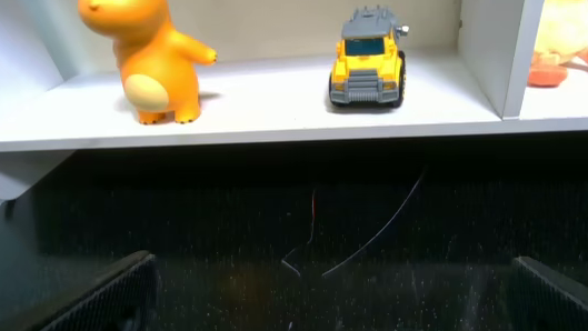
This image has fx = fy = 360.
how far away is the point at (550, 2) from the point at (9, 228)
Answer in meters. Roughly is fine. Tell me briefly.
Best guess: 0.59 meters.
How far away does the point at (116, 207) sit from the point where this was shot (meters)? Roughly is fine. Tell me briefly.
0.42 meters.
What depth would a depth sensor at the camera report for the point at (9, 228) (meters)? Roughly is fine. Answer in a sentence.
Its depth is about 0.41 meters.
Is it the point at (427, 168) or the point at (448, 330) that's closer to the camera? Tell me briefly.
The point at (448, 330), I think.
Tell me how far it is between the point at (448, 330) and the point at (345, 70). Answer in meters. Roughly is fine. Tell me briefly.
0.21 meters
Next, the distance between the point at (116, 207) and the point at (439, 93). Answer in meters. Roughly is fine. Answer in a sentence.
It's about 0.36 meters.
